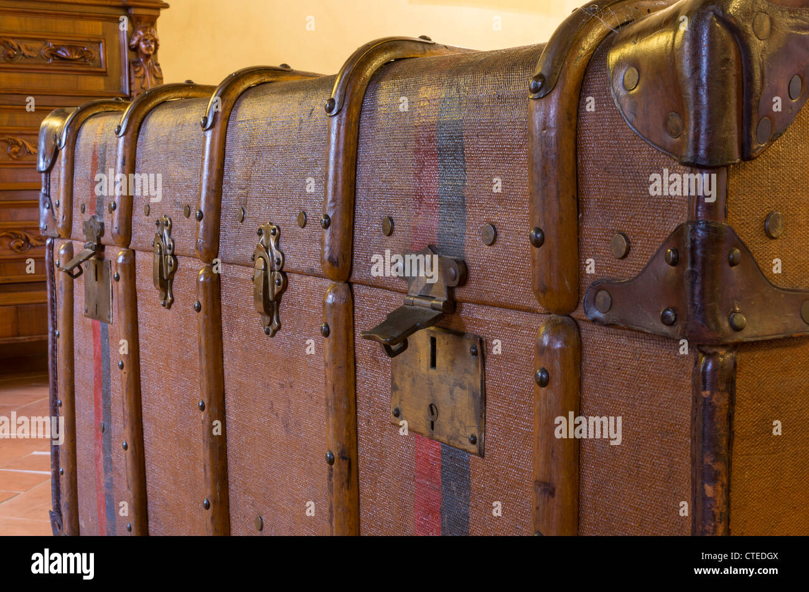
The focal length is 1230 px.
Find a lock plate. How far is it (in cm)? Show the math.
Location: (441, 388)
Endpoints: (426, 328), (462, 449)
Span in pixels = sqrt((462 - 426)^2 + (449 - 328)^2) = 126 px
Actual span ≈ 9.2 cm
Depth = focal length * actual span / span in pixels = 1230 * 9.2 / 126 = 89.8 cm
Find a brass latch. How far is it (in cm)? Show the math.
Location: (269, 277)
Endpoints: (267, 222), (270, 337)
Span in pixels = sqrt((270 - 267)^2 + (337 - 222)^2) = 115 px
Actual span ≈ 9.7 cm
Depth = focal length * actual span / span in pixels = 1230 * 9.7 / 115 = 103.7 cm
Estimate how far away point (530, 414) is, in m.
0.841
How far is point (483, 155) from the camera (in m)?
0.858
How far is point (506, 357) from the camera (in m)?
0.853
